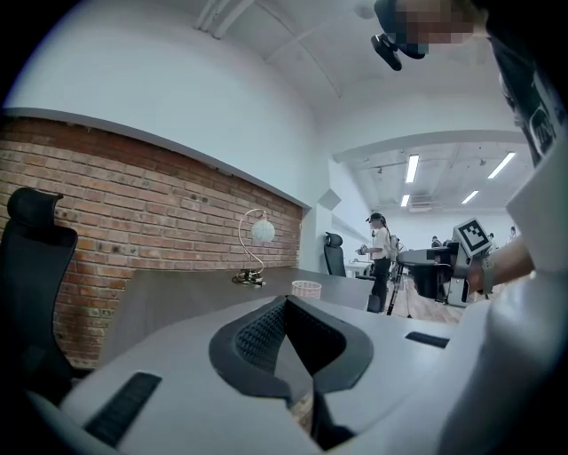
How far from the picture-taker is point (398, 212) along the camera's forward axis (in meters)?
4.866

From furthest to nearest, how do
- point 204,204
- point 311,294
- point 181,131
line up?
point 204,204 > point 181,131 > point 311,294

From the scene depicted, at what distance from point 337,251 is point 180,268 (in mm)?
1537

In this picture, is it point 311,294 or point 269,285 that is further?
point 269,285

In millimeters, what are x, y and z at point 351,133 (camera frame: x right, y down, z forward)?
(871, -1216, 1412)

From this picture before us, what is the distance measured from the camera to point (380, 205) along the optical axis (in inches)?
210.17

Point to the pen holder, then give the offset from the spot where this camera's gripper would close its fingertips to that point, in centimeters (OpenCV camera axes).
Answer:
(306,289), offset (5.3, 11.5, 23.6)

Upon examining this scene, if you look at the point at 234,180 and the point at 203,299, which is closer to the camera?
the point at 203,299

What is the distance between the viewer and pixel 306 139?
1.535 metres

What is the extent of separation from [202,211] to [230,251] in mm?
327

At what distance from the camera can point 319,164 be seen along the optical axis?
5.021 ft

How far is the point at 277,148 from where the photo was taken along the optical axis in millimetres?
1117

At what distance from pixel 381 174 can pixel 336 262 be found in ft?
11.288

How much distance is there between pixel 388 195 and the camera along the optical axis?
438.0 cm

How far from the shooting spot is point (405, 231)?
4.590m

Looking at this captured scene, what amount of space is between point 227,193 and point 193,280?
0.620 metres

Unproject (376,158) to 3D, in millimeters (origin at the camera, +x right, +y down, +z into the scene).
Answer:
(2240, -1682, 2660)

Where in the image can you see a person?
(381, 259)

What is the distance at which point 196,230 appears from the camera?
2.429 ft
